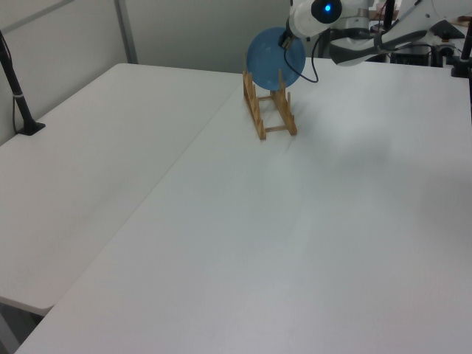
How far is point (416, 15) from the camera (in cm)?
96.4
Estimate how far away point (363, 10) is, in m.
1.116
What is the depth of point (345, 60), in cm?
114.3
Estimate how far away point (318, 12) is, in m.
1.070
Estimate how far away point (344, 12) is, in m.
1.084
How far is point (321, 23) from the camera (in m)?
1.078
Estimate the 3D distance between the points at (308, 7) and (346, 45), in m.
0.137
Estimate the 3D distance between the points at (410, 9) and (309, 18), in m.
0.234
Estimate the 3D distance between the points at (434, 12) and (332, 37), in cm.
27.3
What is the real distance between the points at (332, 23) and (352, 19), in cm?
7.3
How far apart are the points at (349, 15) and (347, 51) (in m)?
0.087
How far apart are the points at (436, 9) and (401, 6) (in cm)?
8.1
